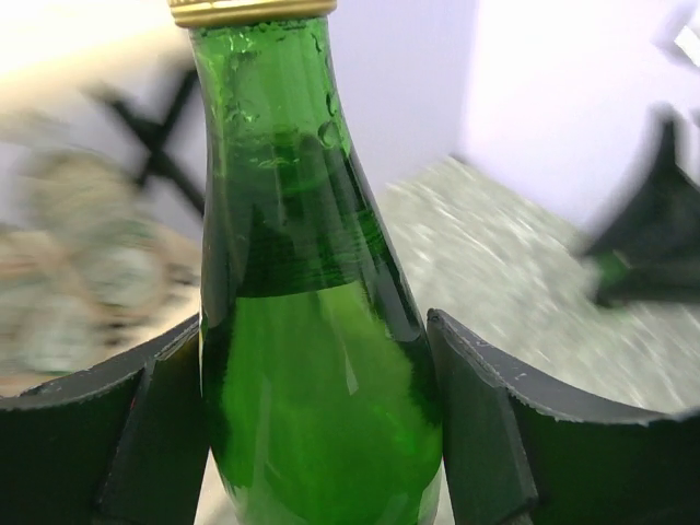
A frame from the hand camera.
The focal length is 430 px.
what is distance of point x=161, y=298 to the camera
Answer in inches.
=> 13.2 inches
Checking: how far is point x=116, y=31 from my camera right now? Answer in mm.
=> 190 millimeters
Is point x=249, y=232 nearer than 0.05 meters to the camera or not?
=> nope
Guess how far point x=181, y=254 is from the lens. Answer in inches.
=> 15.3 inches
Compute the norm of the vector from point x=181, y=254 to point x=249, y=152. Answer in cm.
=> 33.4 centimeters
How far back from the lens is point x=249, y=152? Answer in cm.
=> 8.2 centimeters
